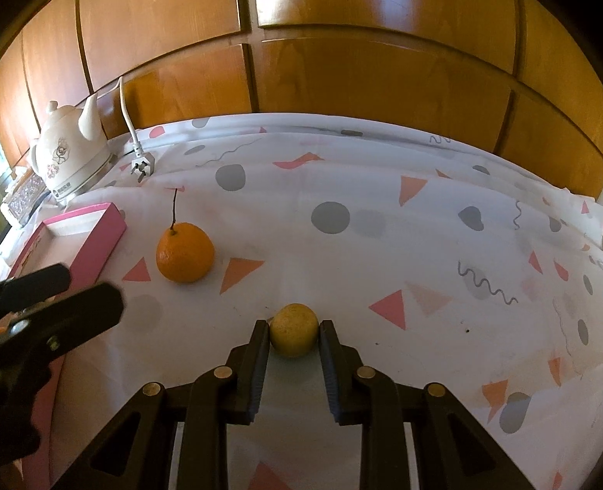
what's the real distance the small round yellow fruit at (x=293, y=335) to the thin dark stem at (x=173, y=211)
Report lengths in centimeters. Reply in plain English.

approx 15.5 cm

Distance between pixel (x=353, y=211) and pixel (x=129, y=179) please
Report lengths in centimeters. Reply in plain English.

approx 29.4 cm

What's farther from the viewpoint: the thin dark stem at (x=173, y=211) or the small round yellow fruit at (x=293, y=335)? Reply in plain English.

I think the thin dark stem.

From the camera, how far is pixel (x=207, y=376)? Report lengths in centimeters. Reply in plain English.

Looks like 6.8 cm.

what is distance of pixel (x=412, y=280) to the camera
Report lengths in centimeters. Reply in plain English.

Approximately 14.7 cm.

